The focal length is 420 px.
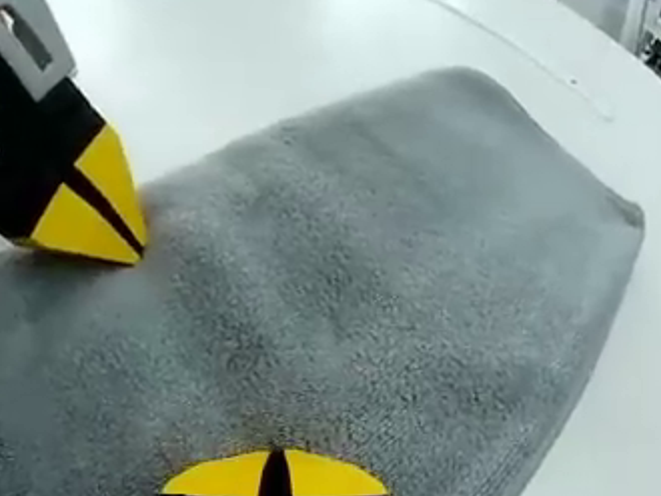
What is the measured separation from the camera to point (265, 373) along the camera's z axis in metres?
0.13

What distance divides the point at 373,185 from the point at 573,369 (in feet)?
0.41

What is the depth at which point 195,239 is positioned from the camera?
15.2cm

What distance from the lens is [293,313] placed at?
0.467 feet

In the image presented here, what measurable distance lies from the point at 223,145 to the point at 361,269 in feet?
0.32

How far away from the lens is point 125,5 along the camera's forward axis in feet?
0.97

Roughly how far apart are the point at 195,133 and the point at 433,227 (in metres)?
0.13

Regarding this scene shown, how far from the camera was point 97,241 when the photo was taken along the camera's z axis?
12.5cm

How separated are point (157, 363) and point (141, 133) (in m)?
0.13

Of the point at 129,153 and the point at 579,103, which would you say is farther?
the point at 579,103

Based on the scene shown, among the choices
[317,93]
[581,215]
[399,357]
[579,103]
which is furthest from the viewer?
[579,103]

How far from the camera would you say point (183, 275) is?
0.467 feet

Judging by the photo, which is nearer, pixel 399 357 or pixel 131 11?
pixel 399 357

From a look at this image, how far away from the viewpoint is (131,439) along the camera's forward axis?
0.11m

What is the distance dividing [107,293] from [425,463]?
0.12 m

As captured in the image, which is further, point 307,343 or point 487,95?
point 487,95

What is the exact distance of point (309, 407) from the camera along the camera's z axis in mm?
124

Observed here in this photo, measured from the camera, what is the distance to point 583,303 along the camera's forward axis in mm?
179

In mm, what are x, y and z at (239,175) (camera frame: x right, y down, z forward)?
(-38, -31, 176)

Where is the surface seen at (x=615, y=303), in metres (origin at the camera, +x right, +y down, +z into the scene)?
(0.154, 0.027, 0.188)

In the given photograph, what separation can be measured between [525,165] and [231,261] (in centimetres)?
18.1

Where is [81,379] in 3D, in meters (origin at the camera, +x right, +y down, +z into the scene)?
(-0.078, 0.042, 0.113)

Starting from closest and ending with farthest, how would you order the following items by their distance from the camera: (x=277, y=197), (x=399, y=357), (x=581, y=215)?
1. (x=399, y=357)
2. (x=277, y=197)
3. (x=581, y=215)
